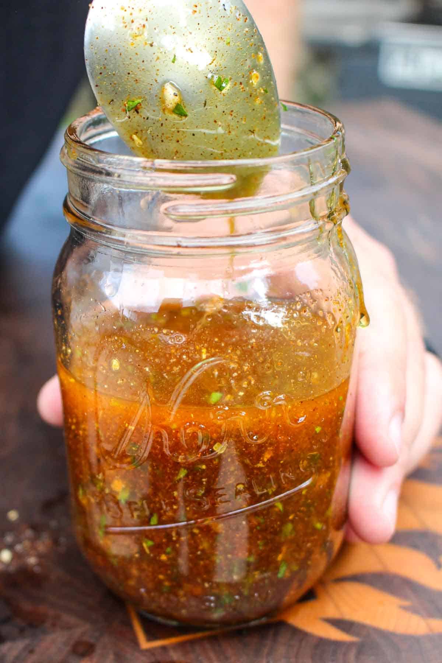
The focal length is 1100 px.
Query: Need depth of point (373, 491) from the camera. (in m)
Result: 0.327 m.
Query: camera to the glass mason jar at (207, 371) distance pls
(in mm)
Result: 277 mm.
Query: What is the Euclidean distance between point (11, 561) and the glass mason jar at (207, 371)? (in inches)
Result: 4.3 in.
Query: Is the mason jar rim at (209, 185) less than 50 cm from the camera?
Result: Yes.
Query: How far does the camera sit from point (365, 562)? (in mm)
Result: 341 mm.
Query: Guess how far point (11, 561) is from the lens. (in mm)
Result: 342 mm.
